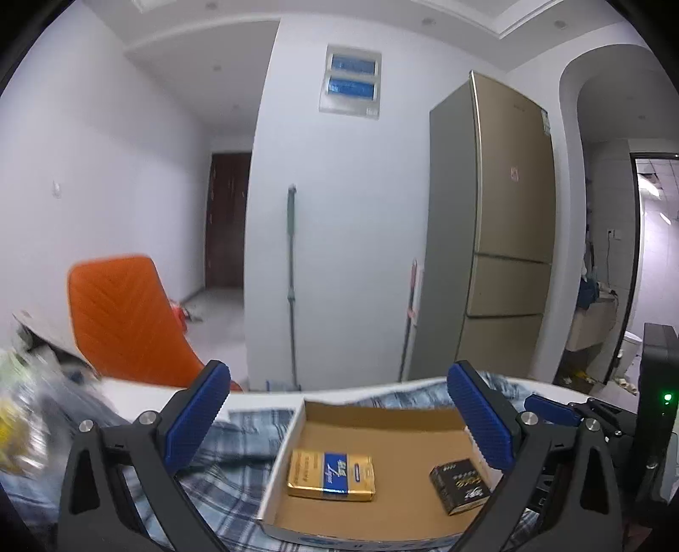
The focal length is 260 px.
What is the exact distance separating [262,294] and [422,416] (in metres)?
1.142

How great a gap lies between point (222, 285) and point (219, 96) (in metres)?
2.787

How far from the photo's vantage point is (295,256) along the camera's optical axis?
4.265 ft

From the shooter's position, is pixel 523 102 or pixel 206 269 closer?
pixel 523 102

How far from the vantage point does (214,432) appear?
0.217 meters

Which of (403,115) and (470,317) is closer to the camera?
(470,317)

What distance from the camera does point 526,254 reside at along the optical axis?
922mm

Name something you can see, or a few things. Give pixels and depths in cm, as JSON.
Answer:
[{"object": "gold-and-blue packet", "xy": [331, 476], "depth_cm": 21.2}, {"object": "shallow cardboard tray", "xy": [382, 429], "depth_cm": 30.7}, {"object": "black packet", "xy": [461, 488], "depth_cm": 18.5}]

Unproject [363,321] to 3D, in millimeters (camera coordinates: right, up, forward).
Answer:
(129, -193, 1418)

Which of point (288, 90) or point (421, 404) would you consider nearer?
point (421, 404)

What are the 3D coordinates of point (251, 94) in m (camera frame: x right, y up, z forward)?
(-0.956, 2.068, 2.124)

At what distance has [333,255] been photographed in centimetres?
132.7

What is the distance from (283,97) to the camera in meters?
1.110

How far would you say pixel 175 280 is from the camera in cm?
274.6

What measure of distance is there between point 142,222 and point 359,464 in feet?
8.747

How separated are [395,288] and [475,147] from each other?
842 mm

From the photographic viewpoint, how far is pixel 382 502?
0.194m

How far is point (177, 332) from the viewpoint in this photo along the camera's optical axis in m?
0.755
